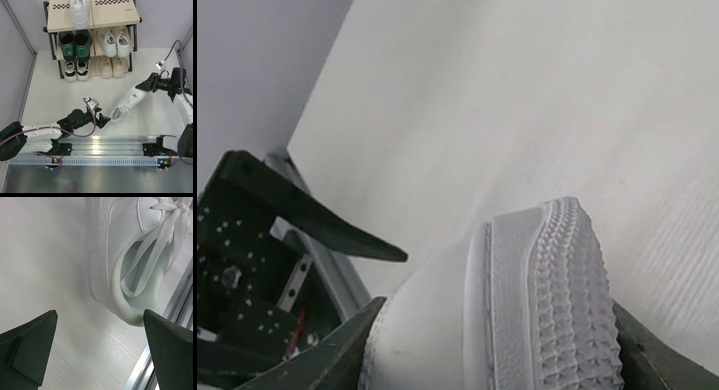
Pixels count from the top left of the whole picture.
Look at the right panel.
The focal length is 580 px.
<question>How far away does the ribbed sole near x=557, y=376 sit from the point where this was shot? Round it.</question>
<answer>From where the picture was taken, the ribbed sole near x=557, y=376 is about 10 centimetres away.</answer>
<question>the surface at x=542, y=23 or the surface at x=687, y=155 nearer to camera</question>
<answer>Checking the surface at x=542, y=23 against the surface at x=687, y=155, the one with less depth is the surface at x=687, y=155.</answer>
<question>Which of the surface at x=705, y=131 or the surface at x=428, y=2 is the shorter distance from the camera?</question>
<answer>In the depth comparison of the surface at x=705, y=131 and the surface at x=428, y=2, the closer one is the surface at x=705, y=131.</answer>
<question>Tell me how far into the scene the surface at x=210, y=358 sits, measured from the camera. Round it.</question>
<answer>The picture puts the surface at x=210, y=358 at a depth of 34 centimetres.</answer>
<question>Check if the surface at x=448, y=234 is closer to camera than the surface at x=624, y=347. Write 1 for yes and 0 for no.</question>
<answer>0</answer>
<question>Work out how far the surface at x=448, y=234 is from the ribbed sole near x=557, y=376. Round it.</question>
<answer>The straight-line distance between the surface at x=448, y=234 and the ribbed sole near x=557, y=376 is 41 centimetres.</answer>
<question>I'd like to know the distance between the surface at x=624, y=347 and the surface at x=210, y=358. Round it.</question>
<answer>The Euclidean distance from the surface at x=624, y=347 to the surface at x=210, y=358 measures 30 centimetres.</answer>
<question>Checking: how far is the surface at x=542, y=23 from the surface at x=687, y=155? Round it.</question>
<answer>The distance from the surface at x=542, y=23 to the surface at x=687, y=155 is 19 centimetres.</answer>
